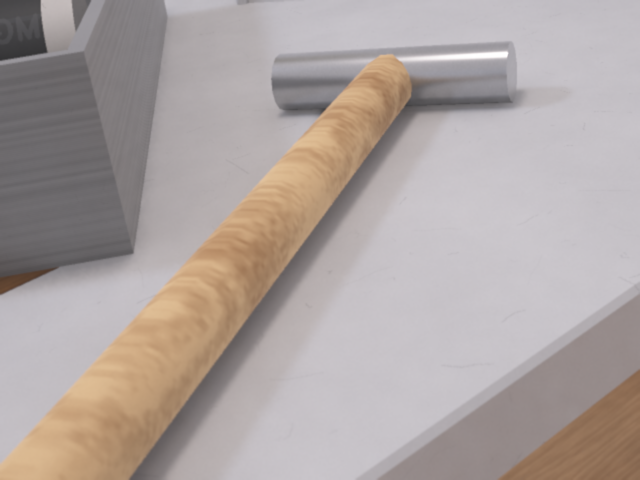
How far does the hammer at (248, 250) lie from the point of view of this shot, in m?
0.311 m
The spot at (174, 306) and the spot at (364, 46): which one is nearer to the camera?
The spot at (174, 306)
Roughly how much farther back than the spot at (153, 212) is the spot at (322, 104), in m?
0.078 m
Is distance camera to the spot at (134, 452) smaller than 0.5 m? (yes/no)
Yes
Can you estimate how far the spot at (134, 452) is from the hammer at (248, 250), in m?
0.086 m
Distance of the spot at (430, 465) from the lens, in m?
0.257 m
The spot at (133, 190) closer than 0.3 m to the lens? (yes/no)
No
